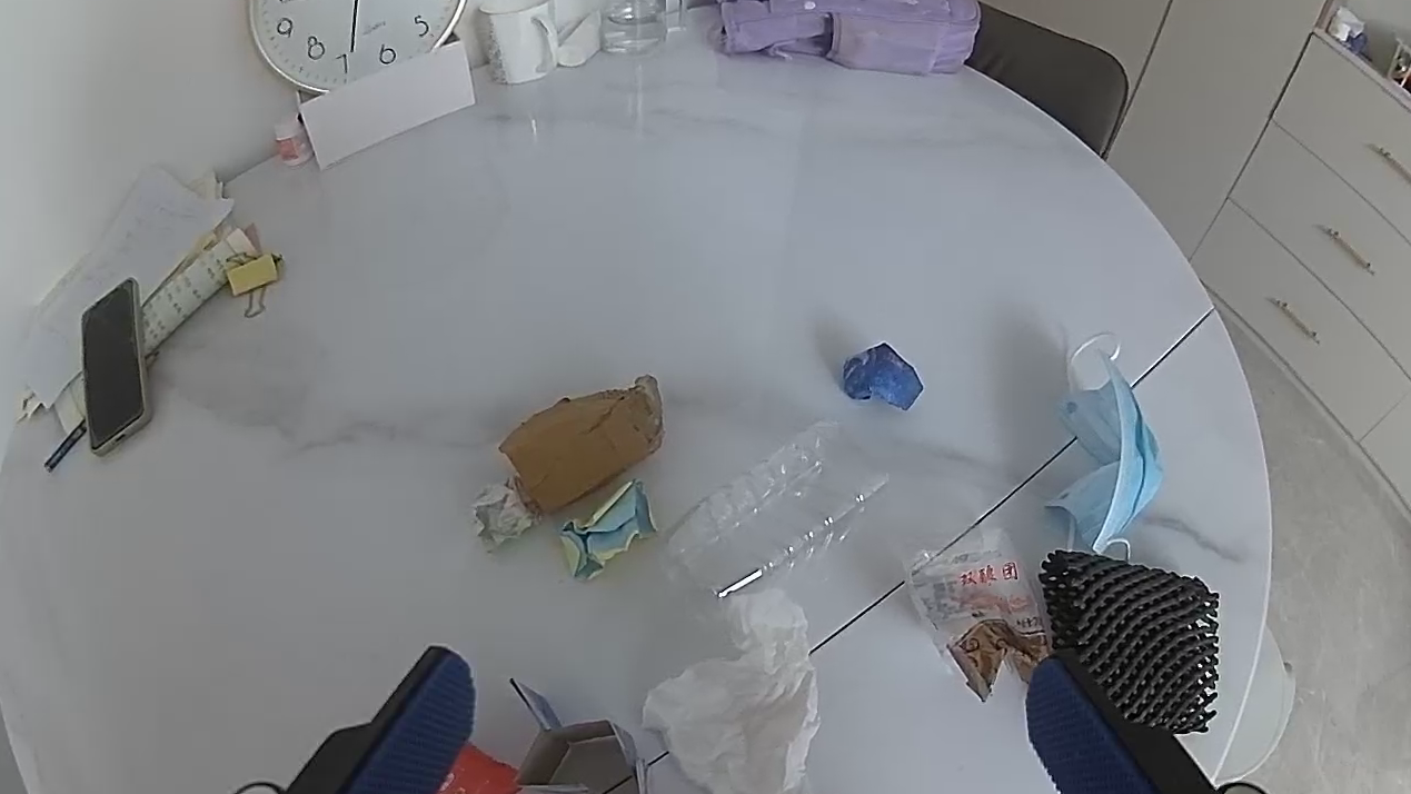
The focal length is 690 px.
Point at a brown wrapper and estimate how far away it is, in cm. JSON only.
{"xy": [573, 447], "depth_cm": 36.7}
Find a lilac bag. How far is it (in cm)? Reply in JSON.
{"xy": [882, 5], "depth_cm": 67.3}
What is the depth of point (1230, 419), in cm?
47.7
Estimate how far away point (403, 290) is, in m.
0.486
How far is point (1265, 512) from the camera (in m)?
0.431
